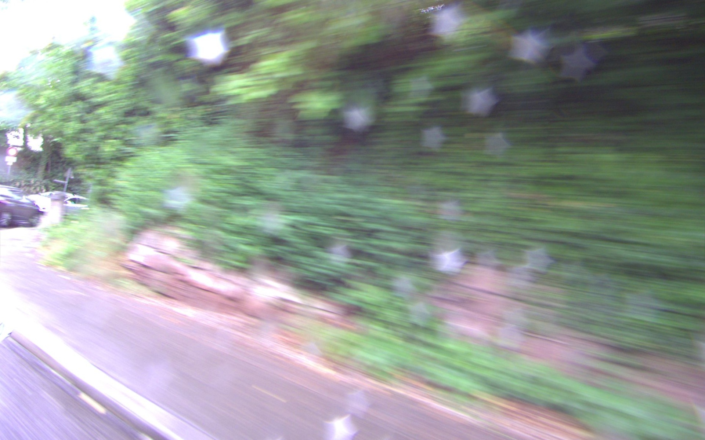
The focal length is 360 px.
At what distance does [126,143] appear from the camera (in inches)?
278

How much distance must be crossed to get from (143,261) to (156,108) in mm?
2504

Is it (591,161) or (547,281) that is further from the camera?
(547,281)

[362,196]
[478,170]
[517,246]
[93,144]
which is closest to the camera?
[517,246]

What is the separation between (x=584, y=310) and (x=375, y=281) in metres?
1.90

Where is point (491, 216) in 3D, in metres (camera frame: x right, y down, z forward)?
(1.31, -0.12, 3.45)

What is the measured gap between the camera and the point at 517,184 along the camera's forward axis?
11.1 feet

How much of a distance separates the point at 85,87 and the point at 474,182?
24.4 ft

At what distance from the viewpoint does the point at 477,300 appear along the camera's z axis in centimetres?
368

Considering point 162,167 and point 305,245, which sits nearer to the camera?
point 305,245

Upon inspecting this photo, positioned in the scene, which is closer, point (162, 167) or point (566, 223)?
point (566, 223)

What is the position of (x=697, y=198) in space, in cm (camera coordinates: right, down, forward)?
(244, -21, 258)

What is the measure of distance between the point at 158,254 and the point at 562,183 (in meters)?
5.23

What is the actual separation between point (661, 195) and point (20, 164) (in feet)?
110

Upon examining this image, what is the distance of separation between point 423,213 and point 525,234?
1027 mm

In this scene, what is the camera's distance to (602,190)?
121 inches

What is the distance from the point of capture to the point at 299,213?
4283 mm

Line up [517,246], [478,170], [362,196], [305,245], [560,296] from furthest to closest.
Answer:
1. [362,196]
2. [305,245]
3. [478,170]
4. [517,246]
5. [560,296]

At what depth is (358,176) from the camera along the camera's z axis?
14.7ft

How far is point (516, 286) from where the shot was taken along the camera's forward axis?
11.4 feet

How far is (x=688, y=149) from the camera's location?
9.21ft

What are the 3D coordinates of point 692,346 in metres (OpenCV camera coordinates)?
(2.48, 0.82, 2.66)

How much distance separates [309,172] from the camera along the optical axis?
476 cm
